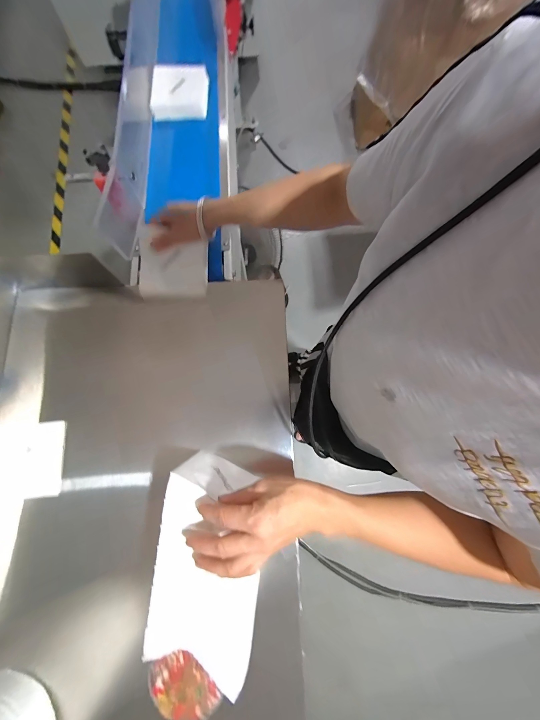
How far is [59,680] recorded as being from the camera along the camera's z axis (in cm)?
42.7

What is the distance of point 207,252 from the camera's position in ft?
1.621

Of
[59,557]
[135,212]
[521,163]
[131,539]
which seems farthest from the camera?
[131,539]

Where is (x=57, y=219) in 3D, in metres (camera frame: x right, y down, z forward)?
(-1.196, -0.793, 1.497)

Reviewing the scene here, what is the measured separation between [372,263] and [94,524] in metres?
1.020

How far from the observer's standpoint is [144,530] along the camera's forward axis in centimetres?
83.9

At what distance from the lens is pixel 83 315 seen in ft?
1.735

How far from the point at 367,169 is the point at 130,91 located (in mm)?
611

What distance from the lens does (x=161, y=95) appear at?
23.39 inches

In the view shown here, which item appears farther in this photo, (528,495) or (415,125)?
(415,125)

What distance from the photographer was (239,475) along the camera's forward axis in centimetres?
40.9

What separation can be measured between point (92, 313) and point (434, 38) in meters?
1.736

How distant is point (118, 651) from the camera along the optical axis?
1.654 feet

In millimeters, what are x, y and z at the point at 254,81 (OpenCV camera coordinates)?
(-104, -1905, 1822)

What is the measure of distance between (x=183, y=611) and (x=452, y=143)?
1.550ft

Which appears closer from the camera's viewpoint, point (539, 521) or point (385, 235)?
point (539, 521)

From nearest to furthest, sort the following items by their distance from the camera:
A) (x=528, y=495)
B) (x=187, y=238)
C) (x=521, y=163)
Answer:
(x=521, y=163) → (x=528, y=495) → (x=187, y=238)

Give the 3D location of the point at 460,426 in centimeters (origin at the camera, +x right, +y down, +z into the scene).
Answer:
(13.5, 4.7, 18.8)

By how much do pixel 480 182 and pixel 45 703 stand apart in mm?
734

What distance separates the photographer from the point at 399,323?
0.673 ft

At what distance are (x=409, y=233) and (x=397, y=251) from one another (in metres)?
0.015

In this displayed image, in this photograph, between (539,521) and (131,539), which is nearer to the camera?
(539,521)

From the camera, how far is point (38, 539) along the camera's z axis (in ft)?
2.307
